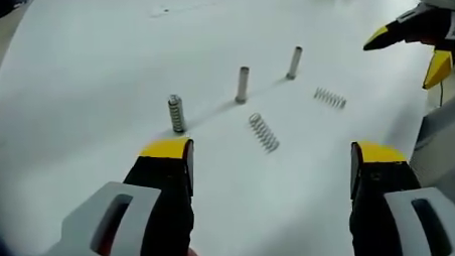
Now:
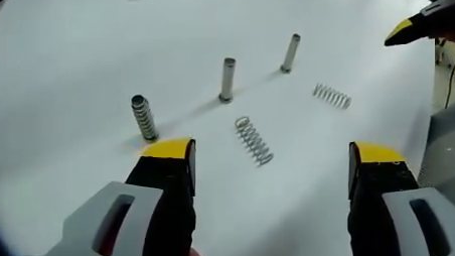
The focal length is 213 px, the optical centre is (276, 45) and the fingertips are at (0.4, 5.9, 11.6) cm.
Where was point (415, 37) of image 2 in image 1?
[391, 42]
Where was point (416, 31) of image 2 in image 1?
[392, 37]
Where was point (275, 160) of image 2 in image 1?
[281, 149]
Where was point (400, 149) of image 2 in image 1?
[399, 149]
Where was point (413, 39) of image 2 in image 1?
[390, 44]
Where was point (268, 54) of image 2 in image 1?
[275, 64]
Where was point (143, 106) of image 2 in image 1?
[177, 103]
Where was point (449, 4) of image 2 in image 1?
[423, 11]
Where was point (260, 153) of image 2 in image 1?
[269, 143]
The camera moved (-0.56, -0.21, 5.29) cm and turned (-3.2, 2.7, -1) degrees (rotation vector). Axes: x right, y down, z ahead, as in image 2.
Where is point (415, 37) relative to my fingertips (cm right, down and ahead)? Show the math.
Match in image 1: (391, 42)
Lens distortion: too large to triangulate
Depth by eye ≈ 23.8 cm
Right of the camera ≈ 18.3 cm
Down from the camera ≈ -1.1 cm
From the fingertips = (right, down, depth) − fingertips = (18.3, -1.1, 23.8) − (0.4, 5.9, 11.6) = (17.9, -7.0, 12.2) cm
Between the fingers? no
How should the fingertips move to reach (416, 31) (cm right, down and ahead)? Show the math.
Match in image 1: (392, 37)
Lens distortion: too large to triangulate
Depth by eye ≈ 23.5 cm
Right of the camera ≈ 18.3 cm
Down from the camera ≈ -1.9 cm
From the fingertips = (right, down, depth) − fingertips = (18.3, -1.9, 23.5) − (0.4, 5.9, 11.6) = (17.9, -7.8, 11.9) cm
Between the fingers? no
